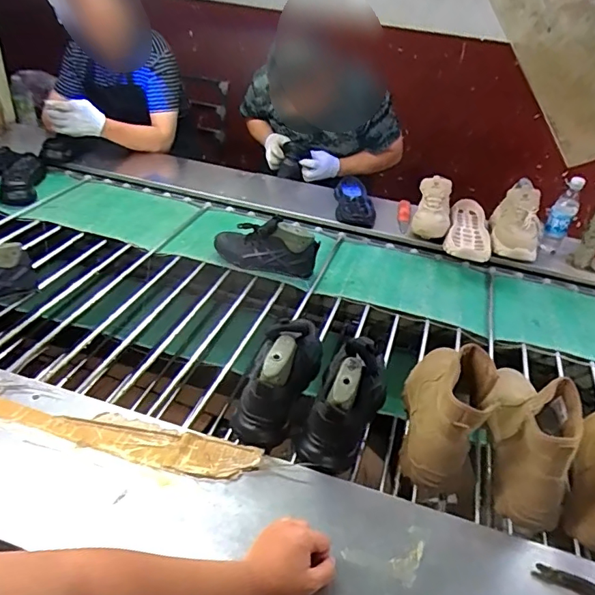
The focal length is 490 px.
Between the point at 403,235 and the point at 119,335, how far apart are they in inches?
38.15

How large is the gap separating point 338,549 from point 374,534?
0.198ft

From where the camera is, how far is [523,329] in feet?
3.881

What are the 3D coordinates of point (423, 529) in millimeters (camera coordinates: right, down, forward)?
(175, 322, 683)

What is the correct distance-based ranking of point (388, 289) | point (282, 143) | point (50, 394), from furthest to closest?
point (282, 143), point (388, 289), point (50, 394)

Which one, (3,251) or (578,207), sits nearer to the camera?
(3,251)

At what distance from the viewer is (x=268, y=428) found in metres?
0.801

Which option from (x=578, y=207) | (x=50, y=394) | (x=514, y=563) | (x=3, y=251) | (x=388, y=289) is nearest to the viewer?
(x=514, y=563)

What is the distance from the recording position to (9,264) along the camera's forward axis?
3.566 ft

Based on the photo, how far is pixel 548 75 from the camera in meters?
0.305

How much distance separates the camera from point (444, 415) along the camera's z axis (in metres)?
0.708

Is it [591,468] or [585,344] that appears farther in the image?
[585,344]

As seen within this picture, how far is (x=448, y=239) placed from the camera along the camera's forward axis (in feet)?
4.770

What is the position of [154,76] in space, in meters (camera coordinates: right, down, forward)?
(-0.582, -0.902, 2.005)

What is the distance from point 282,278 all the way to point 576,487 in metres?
0.799

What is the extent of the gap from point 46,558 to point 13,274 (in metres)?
0.862

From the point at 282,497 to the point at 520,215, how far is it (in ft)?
3.634

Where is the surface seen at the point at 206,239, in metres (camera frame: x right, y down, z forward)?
(-0.265, -0.168, 1.435)

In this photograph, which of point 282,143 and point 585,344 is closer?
point 585,344

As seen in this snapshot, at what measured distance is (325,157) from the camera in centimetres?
188.8

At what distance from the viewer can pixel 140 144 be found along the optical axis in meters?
1.987

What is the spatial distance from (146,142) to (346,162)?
79.1cm

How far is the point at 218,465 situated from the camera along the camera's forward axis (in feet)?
2.416
